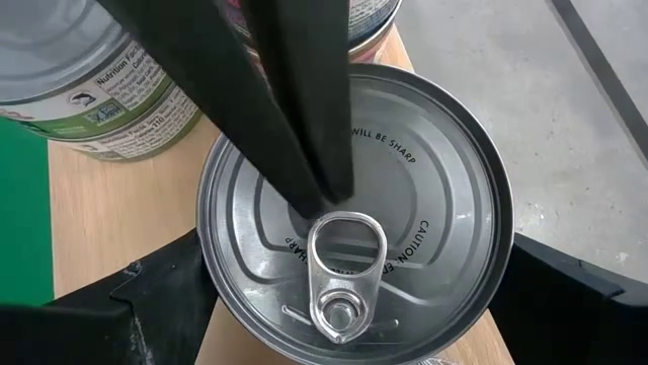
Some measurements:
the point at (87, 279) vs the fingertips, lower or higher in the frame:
Lower
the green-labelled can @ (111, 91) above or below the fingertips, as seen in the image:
Above
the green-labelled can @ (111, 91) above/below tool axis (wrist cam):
Up 0.045 m
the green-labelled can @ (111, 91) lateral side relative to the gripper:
Left
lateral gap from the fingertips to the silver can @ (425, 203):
Right 0.016 m
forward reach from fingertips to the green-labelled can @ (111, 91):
0.029 m
